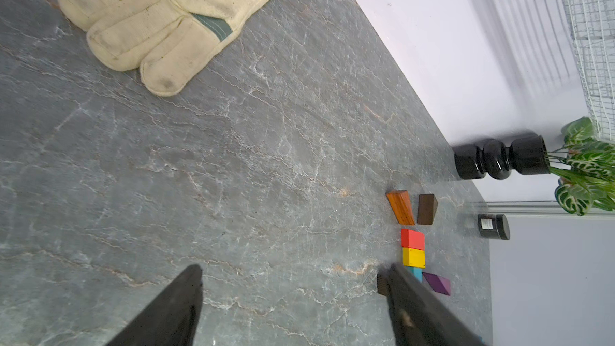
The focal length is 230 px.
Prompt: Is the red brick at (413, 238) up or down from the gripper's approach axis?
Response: Shift down.

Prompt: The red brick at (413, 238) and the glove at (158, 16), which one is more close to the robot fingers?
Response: The glove, it's closer.

